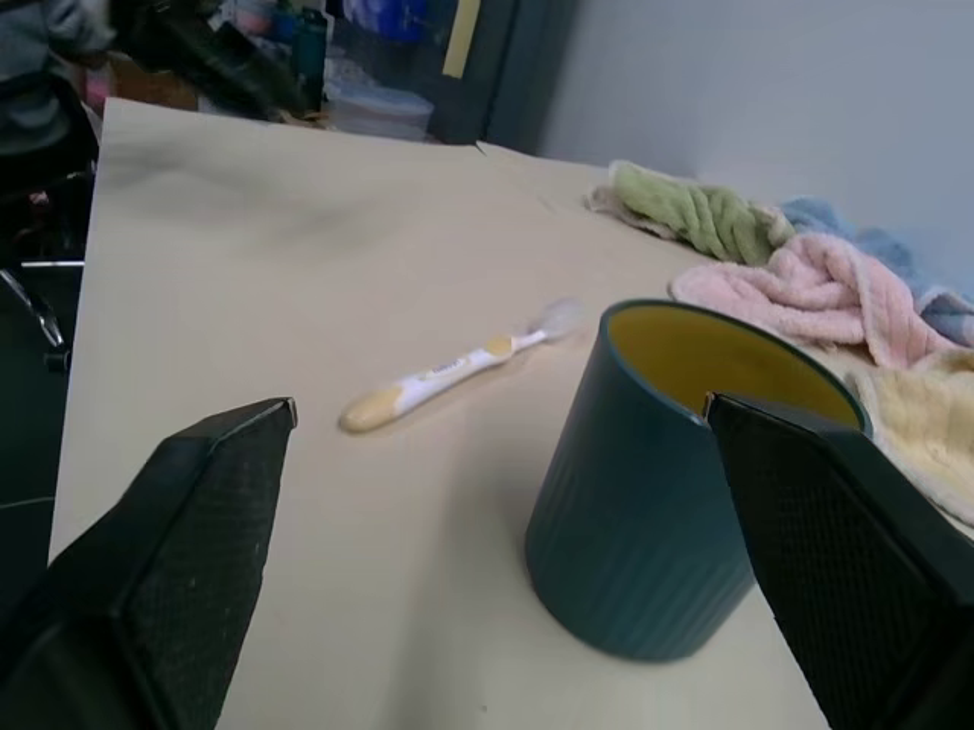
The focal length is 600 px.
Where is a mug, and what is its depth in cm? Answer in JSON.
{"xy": [633, 543], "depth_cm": 17.6}
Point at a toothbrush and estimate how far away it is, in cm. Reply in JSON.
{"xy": [376, 409], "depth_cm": 26.4}
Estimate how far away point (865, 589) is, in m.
0.06
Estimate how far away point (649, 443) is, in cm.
16.3
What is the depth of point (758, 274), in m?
0.53
